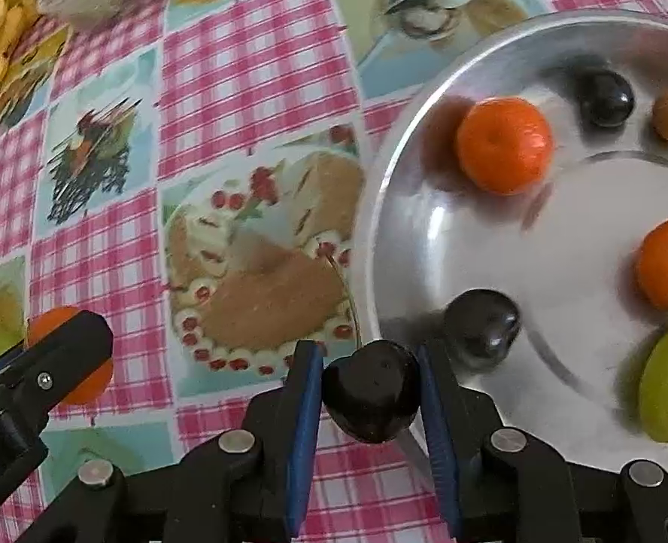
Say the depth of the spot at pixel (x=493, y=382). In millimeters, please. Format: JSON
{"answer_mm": 169}
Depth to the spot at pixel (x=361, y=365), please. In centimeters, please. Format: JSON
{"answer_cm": 11.1}
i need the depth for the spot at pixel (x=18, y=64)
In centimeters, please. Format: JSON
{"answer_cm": 37.0}
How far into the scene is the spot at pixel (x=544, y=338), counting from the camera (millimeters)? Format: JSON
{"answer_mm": 168}
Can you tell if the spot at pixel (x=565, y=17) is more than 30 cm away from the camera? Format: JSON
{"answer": false}
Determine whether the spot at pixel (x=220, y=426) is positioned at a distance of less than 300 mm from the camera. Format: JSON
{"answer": true}
